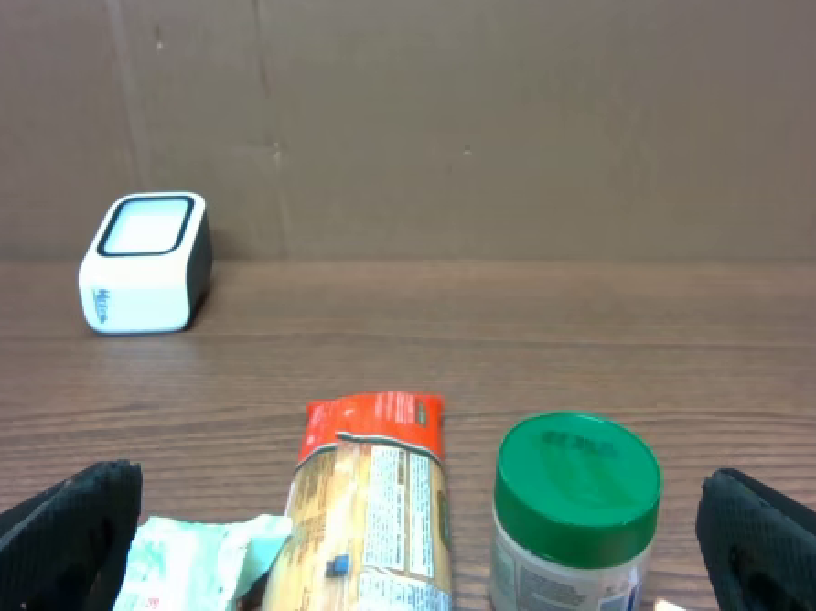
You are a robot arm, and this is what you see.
I'm curious how wide the green cap is. (in millimeters)
61
What is the depth value of the green cap in millimeters?
234
